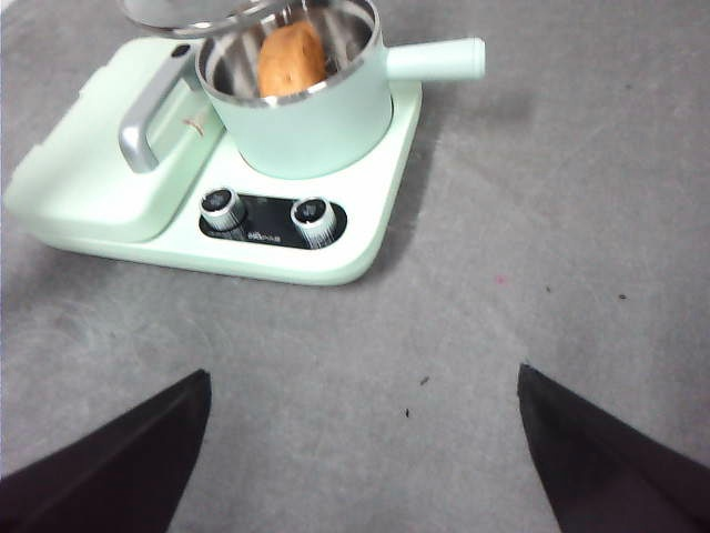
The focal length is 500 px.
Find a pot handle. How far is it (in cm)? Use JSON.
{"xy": [445, 60], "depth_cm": 39.6}
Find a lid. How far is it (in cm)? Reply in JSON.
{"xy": [181, 19], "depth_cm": 37.6}
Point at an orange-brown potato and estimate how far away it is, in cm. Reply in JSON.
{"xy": [292, 58], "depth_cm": 40.5}
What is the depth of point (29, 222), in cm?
45.4
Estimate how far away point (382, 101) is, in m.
0.431
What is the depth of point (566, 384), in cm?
35.5
